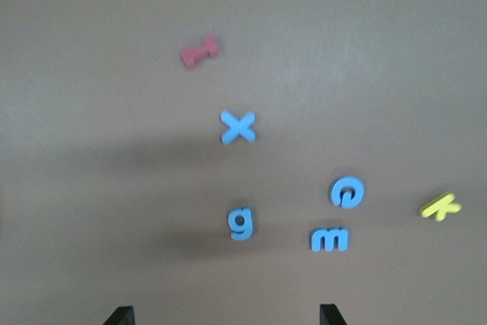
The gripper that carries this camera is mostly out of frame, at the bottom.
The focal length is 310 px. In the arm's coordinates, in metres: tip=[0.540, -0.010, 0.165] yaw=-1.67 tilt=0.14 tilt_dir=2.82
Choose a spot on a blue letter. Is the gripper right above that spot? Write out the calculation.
Blue letter: at (241, 219)
Spot straight below the gripper: (241, 216)
Error right in the picture ≈ -0.001 m
Error up in the picture ≈ -0.004 m
Picture right, in the arm's axes = (cos(yaw), sin(yaw)) = (cos(-1.67), sin(-1.67)) = (-0.099, -0.995)
Picture up, in the arm's axes = (-sin(yaw), cos(yaw)) = (0.995, -0.099)
Move = error right × picture right + error up × picture up = -0.001 × (-0.099, -0.995) + (-0.004) × (0.995, -0.099) = (-0.004, 0.001) m
New position = tip + move = (0.540, -0.010) + (-0.004, 0.001) = (0.536, -0.009) m
Length of the move = √((-0.004)² + 0.001²) = 0.004 m
Lined up (within 0.02 m)? 0.004 < 0.02, so yes
